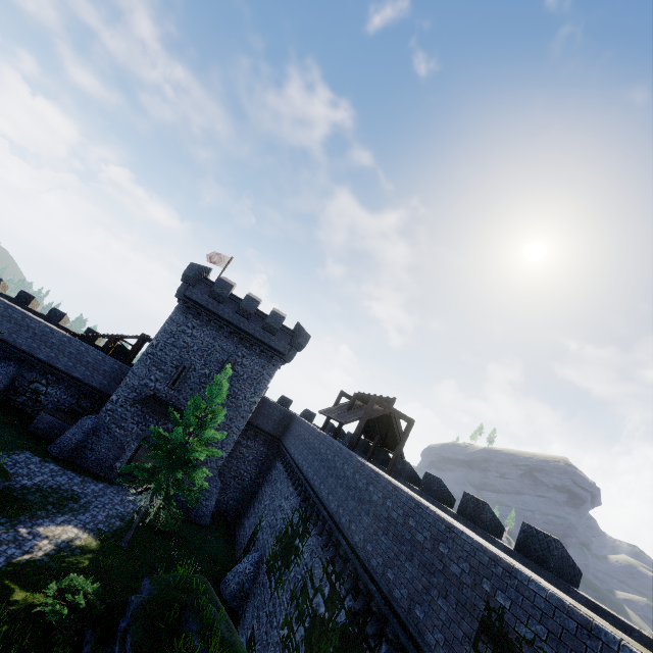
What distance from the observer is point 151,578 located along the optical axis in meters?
14.0

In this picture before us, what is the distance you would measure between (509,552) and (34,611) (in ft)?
54.9

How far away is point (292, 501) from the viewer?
66.4 feet

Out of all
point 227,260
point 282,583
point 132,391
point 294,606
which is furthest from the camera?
point 227,260

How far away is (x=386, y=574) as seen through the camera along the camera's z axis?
9383 millimetres

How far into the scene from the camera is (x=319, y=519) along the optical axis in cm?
1510

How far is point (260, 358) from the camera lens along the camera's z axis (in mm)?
28094

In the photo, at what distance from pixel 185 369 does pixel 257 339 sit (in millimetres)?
6198

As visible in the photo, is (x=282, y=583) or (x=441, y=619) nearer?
(x=441, y=619)

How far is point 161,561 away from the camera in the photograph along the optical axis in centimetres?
1819

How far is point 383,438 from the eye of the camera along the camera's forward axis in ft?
70.4

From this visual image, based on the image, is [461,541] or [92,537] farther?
[92,537]

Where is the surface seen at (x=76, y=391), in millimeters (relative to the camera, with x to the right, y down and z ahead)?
(-20882, 5401, 27219)

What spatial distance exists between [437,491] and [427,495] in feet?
1.75

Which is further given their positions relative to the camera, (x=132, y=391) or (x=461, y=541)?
(x=132, y=391)

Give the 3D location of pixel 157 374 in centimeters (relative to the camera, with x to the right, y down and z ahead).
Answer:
(-1334, 383, 2580)

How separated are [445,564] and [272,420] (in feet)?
77.6

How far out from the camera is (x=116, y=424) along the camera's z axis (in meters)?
24.6

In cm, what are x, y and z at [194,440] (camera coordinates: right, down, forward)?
(-771, 664, 1905)

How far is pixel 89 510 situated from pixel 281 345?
53.4 ft

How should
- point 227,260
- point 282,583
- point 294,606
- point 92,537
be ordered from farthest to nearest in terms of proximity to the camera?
point 227,260 > point 92,537 > point 282,583 > point 294,606

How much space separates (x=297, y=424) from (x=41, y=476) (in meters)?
16.5

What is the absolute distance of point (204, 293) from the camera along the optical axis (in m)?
27.1
